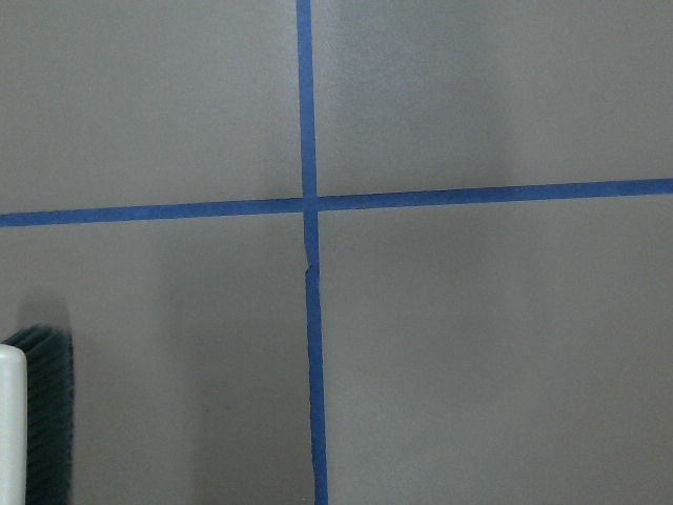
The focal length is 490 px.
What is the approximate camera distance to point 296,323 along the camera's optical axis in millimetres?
332

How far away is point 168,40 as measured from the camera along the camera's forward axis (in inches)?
13.53

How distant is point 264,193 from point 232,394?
0.140 meters

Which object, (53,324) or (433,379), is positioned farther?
(53,324)

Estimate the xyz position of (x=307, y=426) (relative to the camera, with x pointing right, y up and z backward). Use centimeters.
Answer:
(-2.0, -11.9, -32.9)

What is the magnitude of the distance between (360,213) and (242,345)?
12.2 cm

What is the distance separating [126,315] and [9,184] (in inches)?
5.08

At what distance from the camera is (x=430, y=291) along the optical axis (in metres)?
0.325

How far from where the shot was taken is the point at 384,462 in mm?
325

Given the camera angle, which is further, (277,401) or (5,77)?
(5,77)

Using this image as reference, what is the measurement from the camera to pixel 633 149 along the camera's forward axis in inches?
12.47

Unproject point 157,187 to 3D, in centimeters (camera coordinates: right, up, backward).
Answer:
(-12.7, 4.4, -34.2)

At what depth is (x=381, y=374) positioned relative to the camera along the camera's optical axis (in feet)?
1.071

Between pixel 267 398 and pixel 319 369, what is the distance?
0.133 feet

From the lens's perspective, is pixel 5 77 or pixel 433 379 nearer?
pixel 433 379

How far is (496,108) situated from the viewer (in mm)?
324

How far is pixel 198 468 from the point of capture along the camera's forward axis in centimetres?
33.5

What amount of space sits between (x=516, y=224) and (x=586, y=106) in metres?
0.090

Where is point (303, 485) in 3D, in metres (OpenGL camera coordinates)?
(-0.023, -0.159, -0.328)

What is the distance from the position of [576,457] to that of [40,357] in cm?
37.1

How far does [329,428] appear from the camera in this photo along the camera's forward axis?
0.328m
